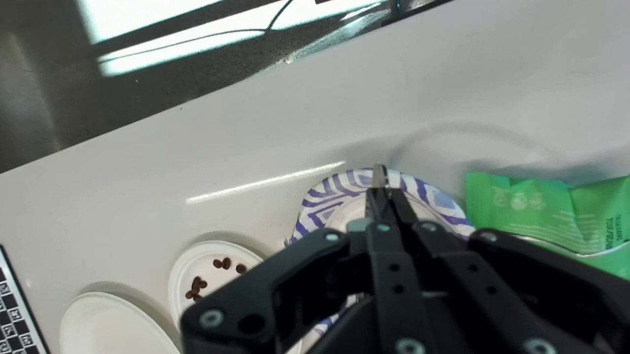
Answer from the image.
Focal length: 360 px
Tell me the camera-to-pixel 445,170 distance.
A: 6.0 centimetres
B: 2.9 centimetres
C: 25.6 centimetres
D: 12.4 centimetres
C
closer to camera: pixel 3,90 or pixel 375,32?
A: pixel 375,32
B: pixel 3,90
A
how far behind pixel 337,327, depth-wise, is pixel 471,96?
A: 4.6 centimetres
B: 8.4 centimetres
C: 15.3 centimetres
C
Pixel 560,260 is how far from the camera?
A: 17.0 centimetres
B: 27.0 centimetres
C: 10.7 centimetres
C
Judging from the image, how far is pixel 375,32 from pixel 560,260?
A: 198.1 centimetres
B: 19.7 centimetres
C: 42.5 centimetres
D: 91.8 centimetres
B
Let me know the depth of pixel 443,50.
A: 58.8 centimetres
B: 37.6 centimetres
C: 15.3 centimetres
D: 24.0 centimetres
D
